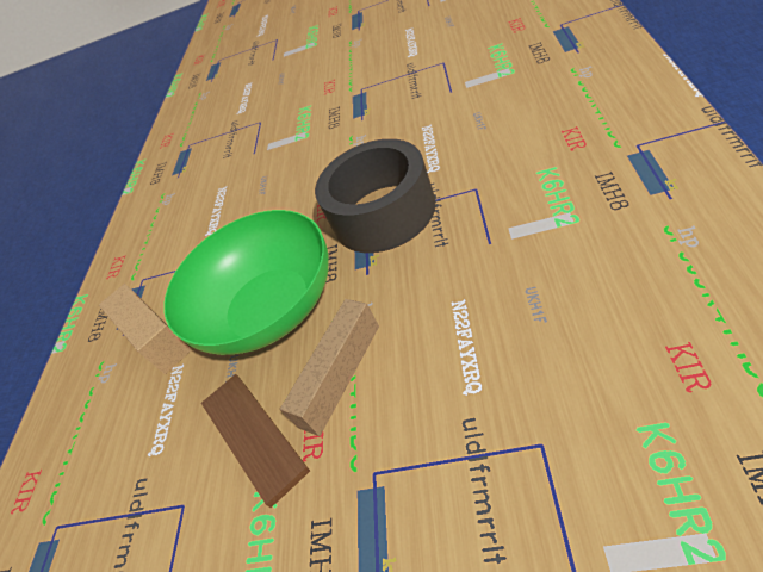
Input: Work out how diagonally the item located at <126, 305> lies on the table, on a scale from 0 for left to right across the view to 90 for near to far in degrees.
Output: 44
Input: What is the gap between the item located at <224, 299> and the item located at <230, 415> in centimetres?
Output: 1.7
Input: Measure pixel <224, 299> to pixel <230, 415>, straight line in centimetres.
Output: 12.5
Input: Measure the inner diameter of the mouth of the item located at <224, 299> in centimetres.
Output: 14.4
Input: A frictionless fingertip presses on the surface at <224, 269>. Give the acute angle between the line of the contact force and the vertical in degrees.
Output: 41
